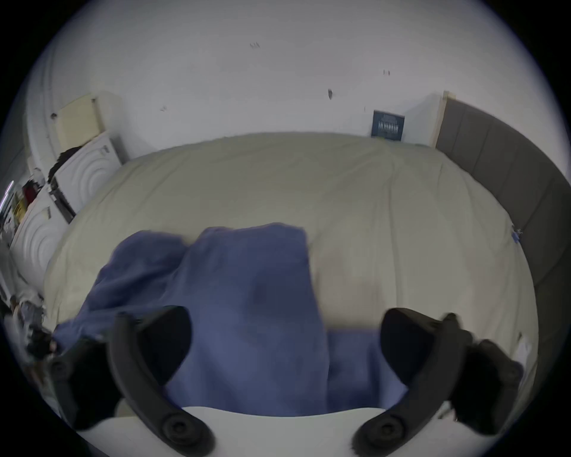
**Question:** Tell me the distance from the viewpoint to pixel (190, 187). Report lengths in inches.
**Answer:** 15.9in

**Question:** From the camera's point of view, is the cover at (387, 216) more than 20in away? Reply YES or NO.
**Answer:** NO

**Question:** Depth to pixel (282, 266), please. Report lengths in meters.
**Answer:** 0.216m

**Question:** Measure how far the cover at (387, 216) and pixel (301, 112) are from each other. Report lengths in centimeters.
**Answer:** 70.3cm

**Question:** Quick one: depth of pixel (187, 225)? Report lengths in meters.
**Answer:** 0.301m

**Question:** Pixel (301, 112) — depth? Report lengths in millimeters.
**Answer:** 699mm

